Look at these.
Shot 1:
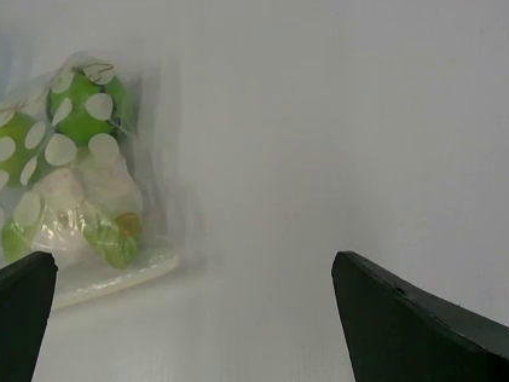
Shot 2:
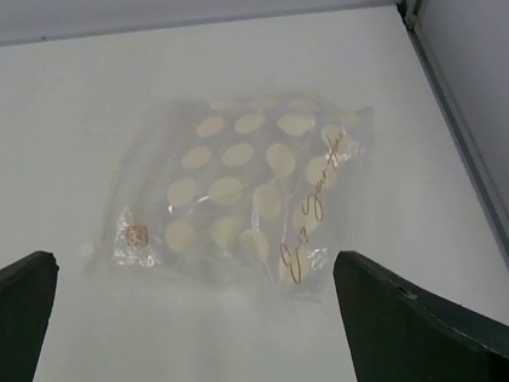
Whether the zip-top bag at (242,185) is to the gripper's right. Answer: yep
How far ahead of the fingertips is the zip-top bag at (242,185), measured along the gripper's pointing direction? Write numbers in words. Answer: twenty-seven centimetres
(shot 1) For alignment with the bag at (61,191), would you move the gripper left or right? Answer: left
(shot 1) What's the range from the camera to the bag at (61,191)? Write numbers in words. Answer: forty centimetres
